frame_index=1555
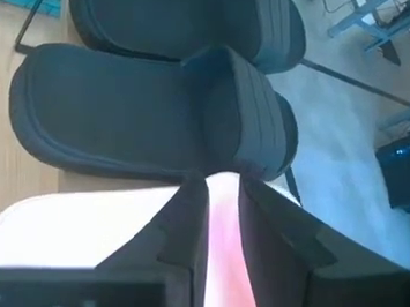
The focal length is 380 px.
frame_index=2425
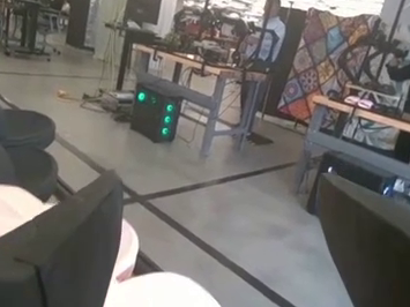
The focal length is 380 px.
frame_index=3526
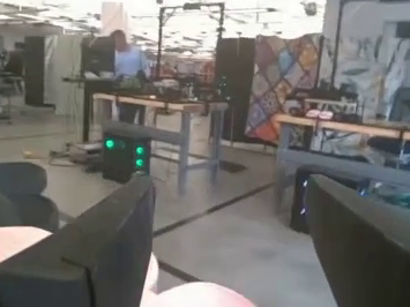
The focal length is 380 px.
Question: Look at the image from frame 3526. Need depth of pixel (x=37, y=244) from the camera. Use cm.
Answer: 6.3

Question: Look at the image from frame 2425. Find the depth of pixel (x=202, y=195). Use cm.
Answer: 278.0

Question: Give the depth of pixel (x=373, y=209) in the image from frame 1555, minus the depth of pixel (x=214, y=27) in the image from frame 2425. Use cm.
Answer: -110.5

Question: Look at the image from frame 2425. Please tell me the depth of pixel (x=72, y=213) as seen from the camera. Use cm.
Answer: 7.7

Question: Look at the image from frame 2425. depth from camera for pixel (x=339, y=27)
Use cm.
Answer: 487.3

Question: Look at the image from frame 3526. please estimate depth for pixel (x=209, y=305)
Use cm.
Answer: 19.3

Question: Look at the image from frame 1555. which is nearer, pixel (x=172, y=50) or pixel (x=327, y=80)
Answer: pixel (x=172, y=50)

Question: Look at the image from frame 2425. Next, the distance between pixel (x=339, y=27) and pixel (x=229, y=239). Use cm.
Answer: 371.5

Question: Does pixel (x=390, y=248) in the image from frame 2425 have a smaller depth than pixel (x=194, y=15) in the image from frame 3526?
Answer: yes

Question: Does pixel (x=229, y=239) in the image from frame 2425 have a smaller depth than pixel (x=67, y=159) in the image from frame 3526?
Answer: yes

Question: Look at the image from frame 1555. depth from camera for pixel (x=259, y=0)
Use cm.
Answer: 30.2

